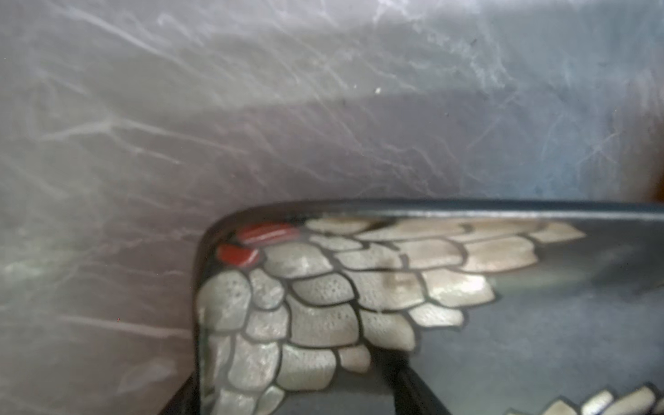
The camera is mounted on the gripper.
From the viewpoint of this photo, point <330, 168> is nine centimetres away.
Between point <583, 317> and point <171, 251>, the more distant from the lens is point <583, 317>.
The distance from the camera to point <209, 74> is seven centimetres.
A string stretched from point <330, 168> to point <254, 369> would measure six centimetres.
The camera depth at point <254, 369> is eight centimetres.
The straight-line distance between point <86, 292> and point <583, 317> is fifteen centimetres.
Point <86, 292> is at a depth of seven centimetres.
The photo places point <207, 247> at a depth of eight centimetres.
